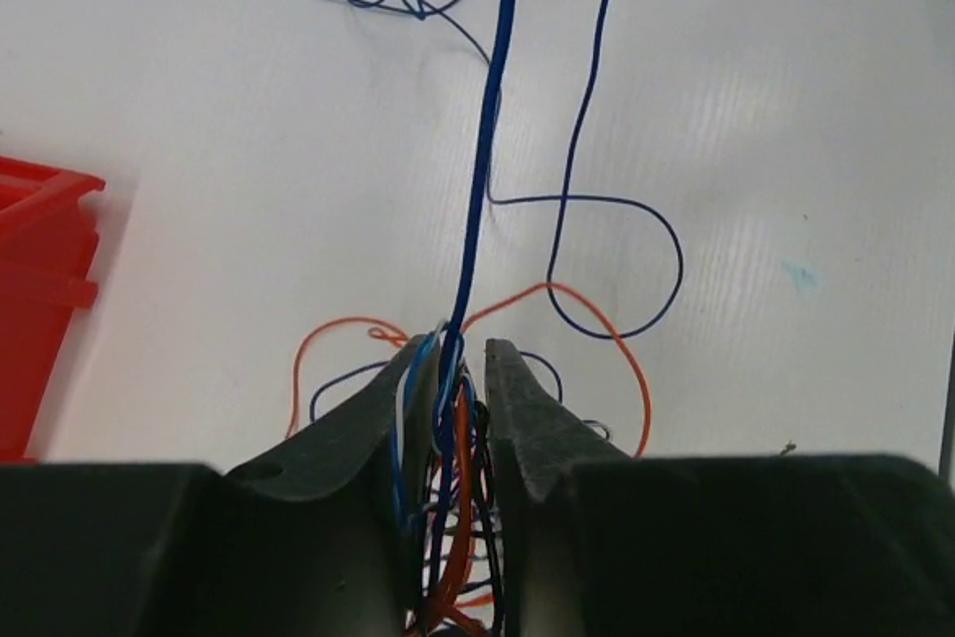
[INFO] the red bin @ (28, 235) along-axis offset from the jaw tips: 4.2 in
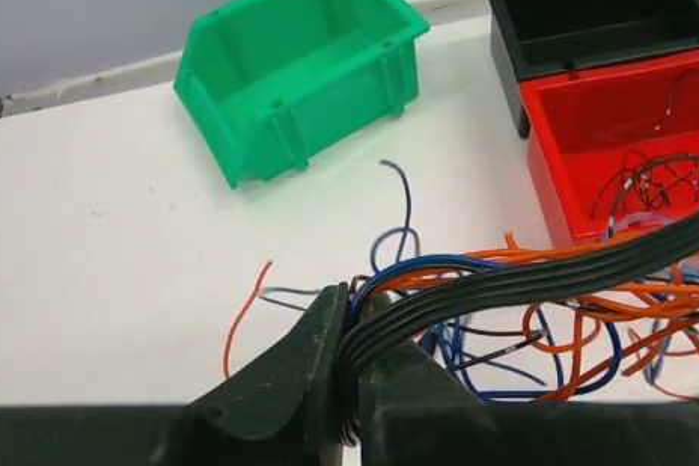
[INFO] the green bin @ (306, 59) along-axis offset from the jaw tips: 14.4 in
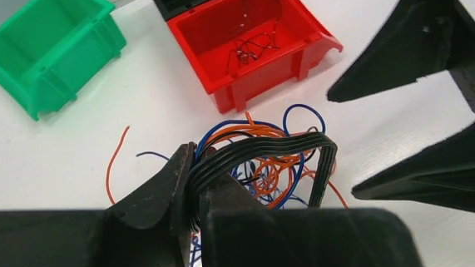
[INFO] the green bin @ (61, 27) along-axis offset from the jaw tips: 13.4 in
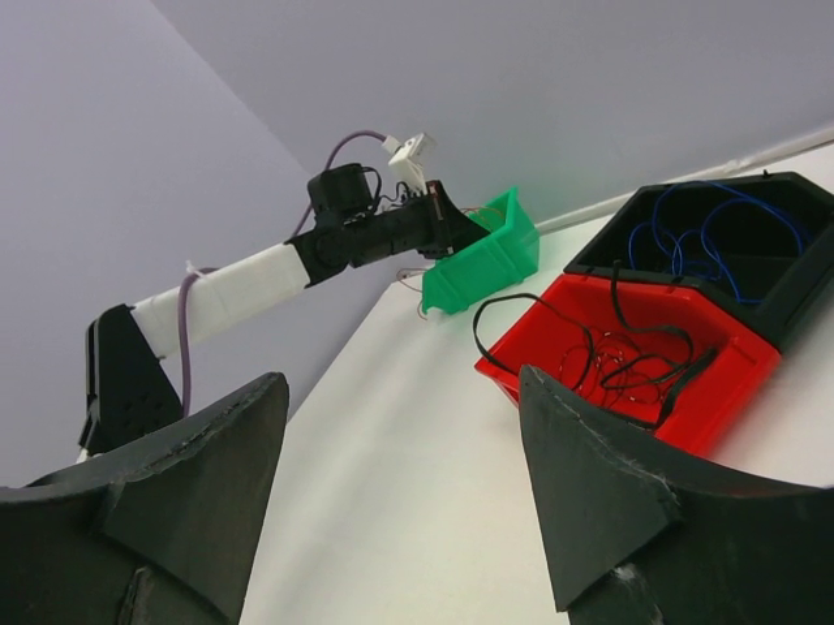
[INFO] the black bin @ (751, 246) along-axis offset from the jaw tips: 9.2 in
